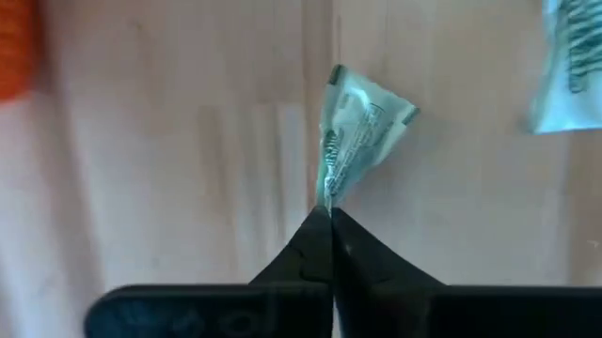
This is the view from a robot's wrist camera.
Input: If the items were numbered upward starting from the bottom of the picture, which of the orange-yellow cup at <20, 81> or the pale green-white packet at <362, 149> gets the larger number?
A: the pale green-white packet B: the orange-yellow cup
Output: B
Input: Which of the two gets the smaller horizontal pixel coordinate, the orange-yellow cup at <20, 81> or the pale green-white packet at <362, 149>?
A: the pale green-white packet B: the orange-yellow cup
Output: B
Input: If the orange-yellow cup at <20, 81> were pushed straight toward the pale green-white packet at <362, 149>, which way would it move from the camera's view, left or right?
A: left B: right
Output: B
